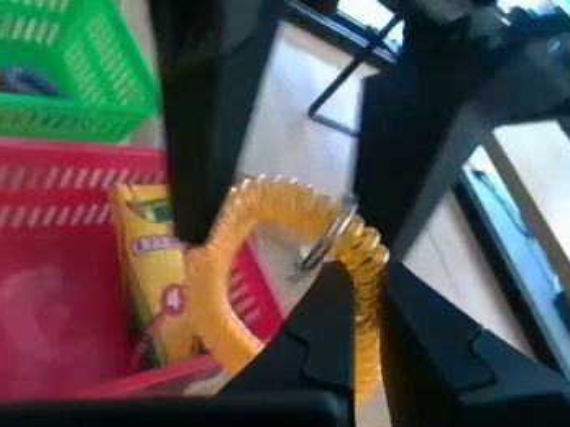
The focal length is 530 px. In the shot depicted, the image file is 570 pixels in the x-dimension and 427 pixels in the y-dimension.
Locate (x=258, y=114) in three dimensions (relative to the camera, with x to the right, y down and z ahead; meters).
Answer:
(-0.022, -0.088, 0.469)

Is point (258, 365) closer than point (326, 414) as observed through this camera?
No

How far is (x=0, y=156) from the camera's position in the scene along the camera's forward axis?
22.5cm

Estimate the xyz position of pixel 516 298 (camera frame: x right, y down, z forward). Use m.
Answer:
(0.245, 0.089, 0.549)

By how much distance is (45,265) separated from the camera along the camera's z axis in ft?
0.868

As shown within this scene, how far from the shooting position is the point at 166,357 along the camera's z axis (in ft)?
0.832

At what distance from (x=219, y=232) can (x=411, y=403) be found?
55mm

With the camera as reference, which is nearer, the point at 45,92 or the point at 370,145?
the point at 370,145

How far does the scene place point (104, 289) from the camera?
275 mm

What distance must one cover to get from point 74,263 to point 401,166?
0.196 metres

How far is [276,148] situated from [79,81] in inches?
6.71

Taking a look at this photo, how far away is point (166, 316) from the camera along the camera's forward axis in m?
0.258

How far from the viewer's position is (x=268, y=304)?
10.48 inches

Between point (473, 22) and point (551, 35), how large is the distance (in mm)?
24

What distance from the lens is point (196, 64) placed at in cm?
10.1

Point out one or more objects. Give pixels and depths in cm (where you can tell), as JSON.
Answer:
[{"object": "yellow coil ring", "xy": [280, 247]}, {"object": "yellow crayon packet", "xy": [155, 289], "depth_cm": 25.7}]

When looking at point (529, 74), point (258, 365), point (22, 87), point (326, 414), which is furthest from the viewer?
point (22, 87)

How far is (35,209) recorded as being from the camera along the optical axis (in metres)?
0.258
